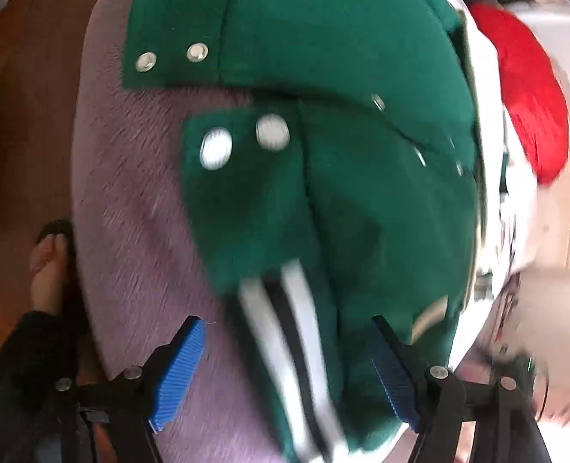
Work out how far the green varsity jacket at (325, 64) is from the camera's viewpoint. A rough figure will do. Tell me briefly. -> Roughly 6 in from the viewpoint.
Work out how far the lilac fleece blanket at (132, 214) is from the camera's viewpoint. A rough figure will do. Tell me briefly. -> Roughly 5 in from the viewpoint.
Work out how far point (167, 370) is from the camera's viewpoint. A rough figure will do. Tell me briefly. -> Roughly 3 in from the viewpoint.
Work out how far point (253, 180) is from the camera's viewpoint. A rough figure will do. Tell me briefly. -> Roughly 6 in from the viewpoint.
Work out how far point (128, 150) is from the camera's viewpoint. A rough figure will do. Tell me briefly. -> Roughly 5 in from the viewpoint.
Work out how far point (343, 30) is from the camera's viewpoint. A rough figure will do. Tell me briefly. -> Roughly 5 in from the viewpoint.
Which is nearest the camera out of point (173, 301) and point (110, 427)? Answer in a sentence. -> The closer one is point (110, 427).
